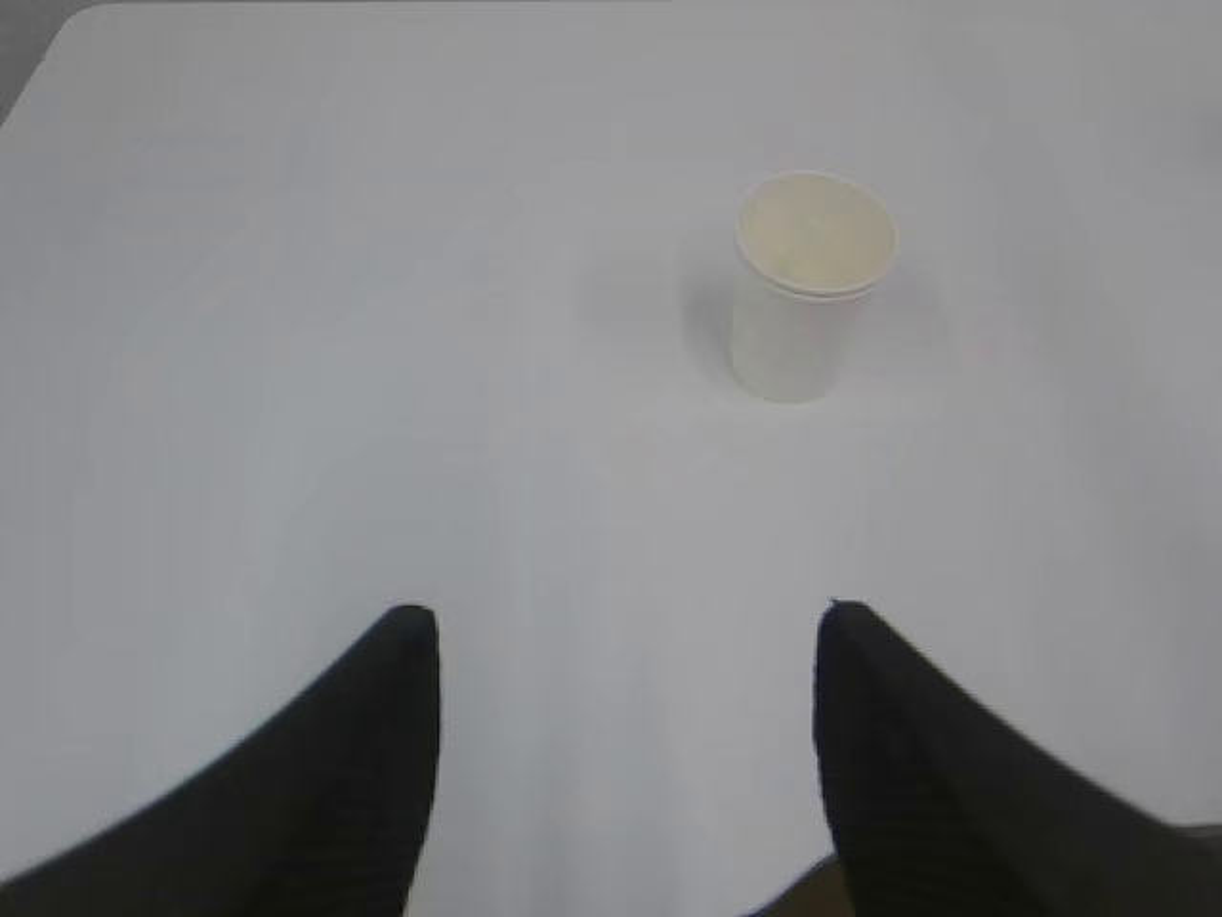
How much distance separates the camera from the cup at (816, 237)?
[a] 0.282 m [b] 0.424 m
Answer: [b] 0.424 m
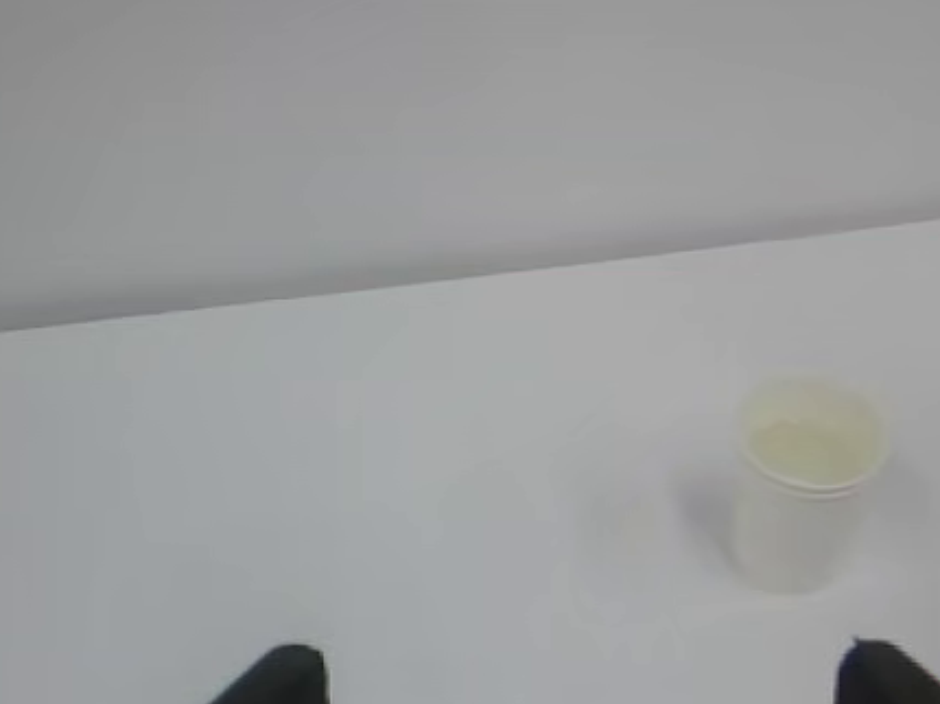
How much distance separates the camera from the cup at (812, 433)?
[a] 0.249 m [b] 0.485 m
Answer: [b] 0.485 m
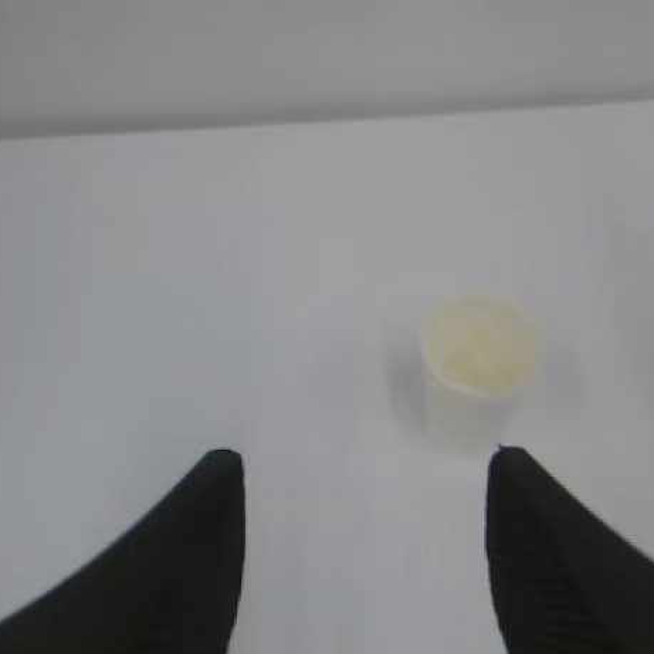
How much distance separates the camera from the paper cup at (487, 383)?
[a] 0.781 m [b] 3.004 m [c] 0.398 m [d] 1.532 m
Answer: [c] 0.398 m
